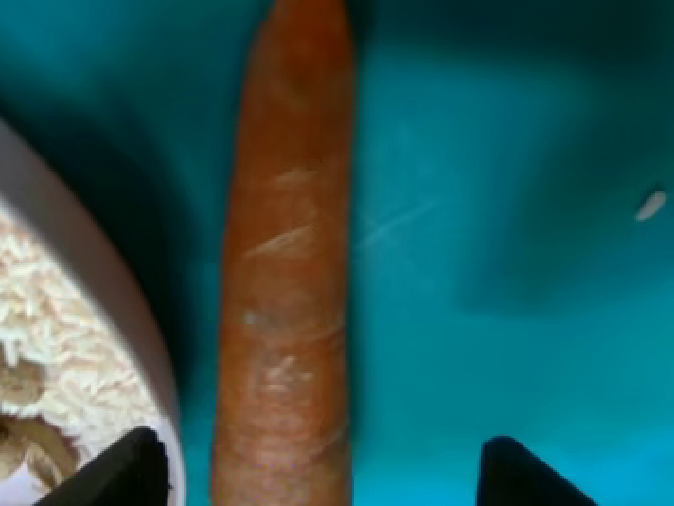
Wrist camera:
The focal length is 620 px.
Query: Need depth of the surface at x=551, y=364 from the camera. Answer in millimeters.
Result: 110 mm
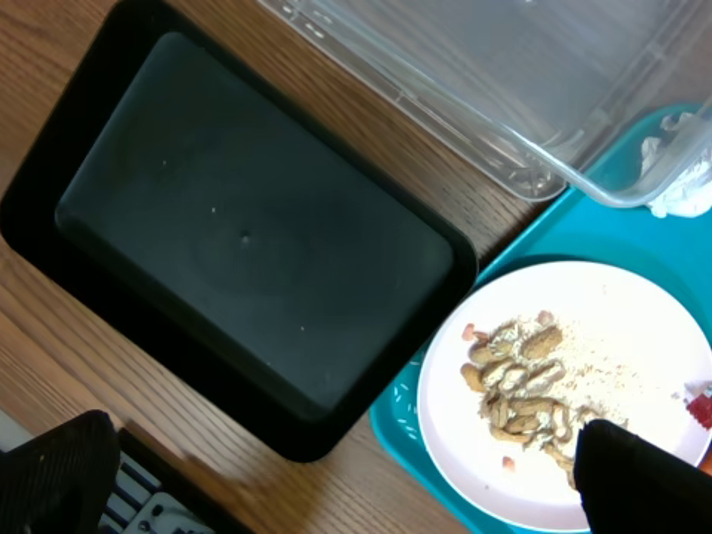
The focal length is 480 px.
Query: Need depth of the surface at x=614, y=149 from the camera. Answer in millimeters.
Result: 293 mm
